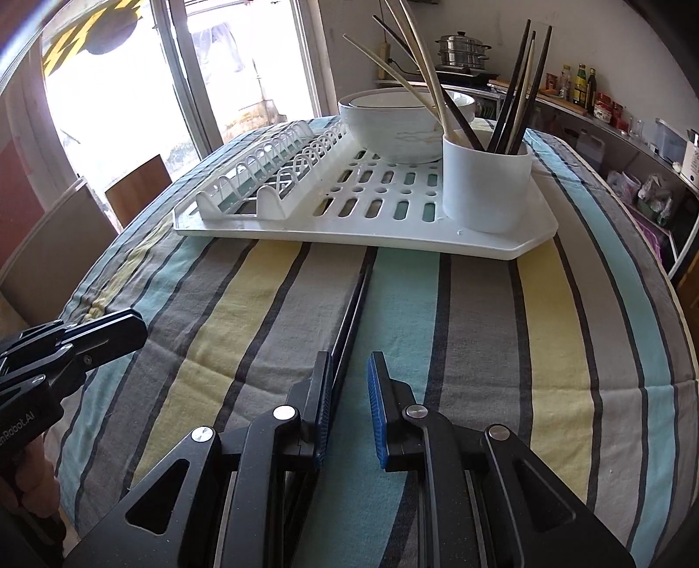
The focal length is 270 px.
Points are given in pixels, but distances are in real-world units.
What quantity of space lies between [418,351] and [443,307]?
34mm

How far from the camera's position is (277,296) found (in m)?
0.18

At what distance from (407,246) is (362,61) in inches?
58.18

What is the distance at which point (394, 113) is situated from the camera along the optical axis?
0.666 feet

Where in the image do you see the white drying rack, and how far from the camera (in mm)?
[393,232], 187 mm

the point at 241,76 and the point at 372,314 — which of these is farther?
the point at 241,76

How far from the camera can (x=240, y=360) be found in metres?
0.15

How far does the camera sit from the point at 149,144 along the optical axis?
81.2 centimetres

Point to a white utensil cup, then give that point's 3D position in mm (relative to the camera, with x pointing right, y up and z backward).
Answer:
(485, 184), at (90, 71, -148)

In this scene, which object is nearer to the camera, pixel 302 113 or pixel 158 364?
pixel 158 364

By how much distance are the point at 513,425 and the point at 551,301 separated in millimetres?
90

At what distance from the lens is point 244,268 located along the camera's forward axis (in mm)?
203

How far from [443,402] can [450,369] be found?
19mm

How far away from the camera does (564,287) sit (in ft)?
0.48

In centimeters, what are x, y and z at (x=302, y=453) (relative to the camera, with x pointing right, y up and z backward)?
(-1.3, -4.5, -6.6)

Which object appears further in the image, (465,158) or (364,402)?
(465,158)

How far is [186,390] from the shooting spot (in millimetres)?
139

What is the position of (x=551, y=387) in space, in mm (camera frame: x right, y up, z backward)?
(111, -51, -109)

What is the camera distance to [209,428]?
6.7cm
